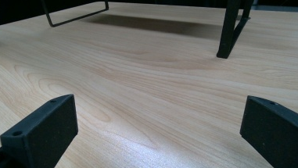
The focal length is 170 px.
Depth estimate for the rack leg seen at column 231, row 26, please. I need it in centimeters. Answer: 28.2 centimetres
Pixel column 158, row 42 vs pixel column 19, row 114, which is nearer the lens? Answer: pixel column 19, row 114
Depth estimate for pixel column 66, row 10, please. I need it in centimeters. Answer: 77.9 centimetres
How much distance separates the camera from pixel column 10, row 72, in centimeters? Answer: 30.8 centimetres
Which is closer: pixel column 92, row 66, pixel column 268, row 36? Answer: pixel column 92, row 66
